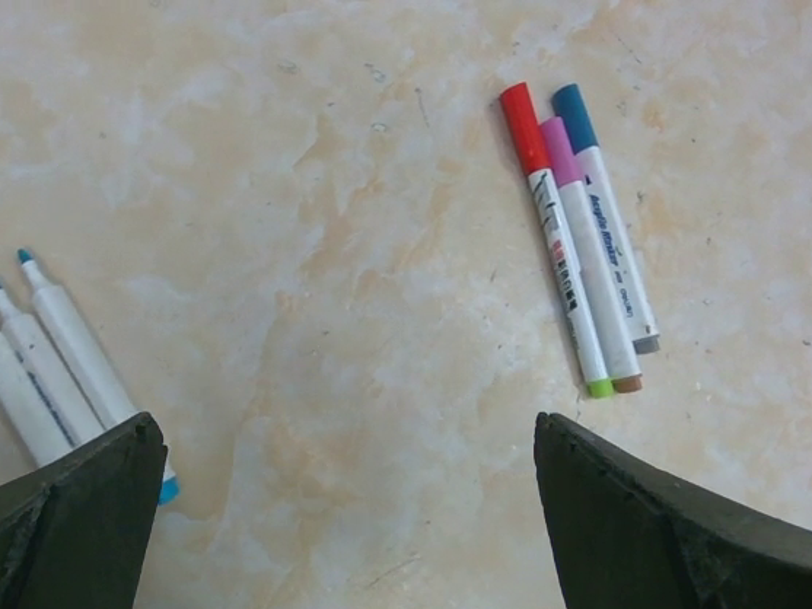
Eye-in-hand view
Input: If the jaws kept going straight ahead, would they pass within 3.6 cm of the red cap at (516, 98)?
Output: No
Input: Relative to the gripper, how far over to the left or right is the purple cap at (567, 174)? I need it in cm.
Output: Right: 9.4 cm
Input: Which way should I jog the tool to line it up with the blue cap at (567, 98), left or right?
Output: Right
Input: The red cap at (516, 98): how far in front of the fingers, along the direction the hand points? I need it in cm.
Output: 17.6 cm
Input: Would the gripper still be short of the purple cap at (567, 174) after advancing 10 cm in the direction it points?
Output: Yes
